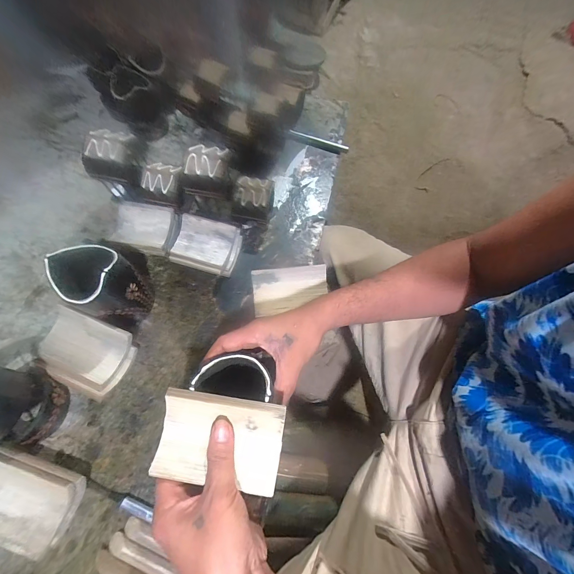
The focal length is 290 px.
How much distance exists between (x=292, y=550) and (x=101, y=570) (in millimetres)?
471

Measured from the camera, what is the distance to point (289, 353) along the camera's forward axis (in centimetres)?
32.8

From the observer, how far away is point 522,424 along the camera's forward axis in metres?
0.250

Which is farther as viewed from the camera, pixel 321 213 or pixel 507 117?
pixel 507 117

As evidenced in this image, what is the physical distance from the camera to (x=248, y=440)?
11.00 inches

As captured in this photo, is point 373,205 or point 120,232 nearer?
point 120,232

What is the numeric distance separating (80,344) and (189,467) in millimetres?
245

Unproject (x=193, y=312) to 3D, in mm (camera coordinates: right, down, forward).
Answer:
(-143, 39, 449)

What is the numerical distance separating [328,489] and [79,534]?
0.547 metres

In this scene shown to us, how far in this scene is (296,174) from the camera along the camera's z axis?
561 millimetres

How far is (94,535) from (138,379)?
0.567ft

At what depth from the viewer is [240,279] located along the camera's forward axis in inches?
18.44

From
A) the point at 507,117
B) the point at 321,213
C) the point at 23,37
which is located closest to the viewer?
the point at 321,213

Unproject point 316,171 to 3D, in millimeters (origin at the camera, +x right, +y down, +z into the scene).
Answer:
(58, -223, 564)

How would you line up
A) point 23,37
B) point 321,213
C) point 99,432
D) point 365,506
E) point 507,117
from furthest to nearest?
point 507,117 > point 23,37 > point 321,213 > point 365,506 > point 99,432

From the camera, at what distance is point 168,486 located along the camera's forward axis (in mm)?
261

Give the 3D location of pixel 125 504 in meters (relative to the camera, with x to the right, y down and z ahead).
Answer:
(-0.189, 0.254, 0.342)

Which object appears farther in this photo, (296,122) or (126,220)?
(296,122)

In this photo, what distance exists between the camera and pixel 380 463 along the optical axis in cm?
44.5

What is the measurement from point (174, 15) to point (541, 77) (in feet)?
3.906

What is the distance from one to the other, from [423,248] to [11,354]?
45.98 inches

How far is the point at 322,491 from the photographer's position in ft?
2.326

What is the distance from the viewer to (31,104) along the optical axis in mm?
576
